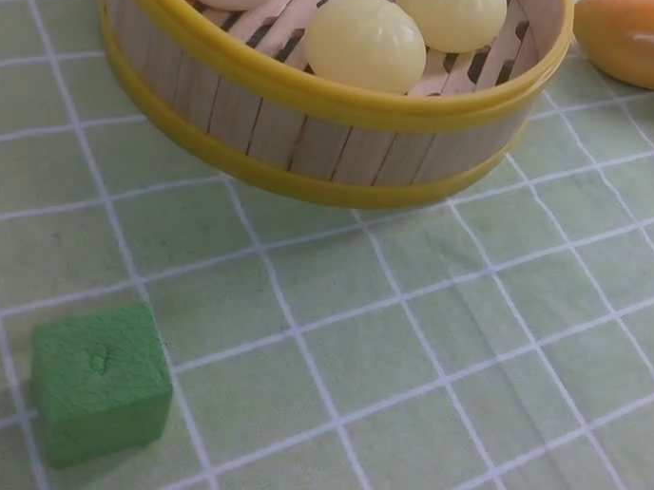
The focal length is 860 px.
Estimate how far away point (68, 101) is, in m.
0.36
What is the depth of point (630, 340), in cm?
39.1
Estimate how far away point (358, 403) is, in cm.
32.2
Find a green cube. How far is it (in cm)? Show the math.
Pixel: (102, 382)
Endpoints: (87, 316), (115, 451)
Size in the image = √((115 − 87)² + (451 − 316)²) = 138 px
Real size ≈ 4.5 cm
Depth = focal length × real size ÷ size in the image = 860 × 4.5 ÷ 138 = 28.0 cm
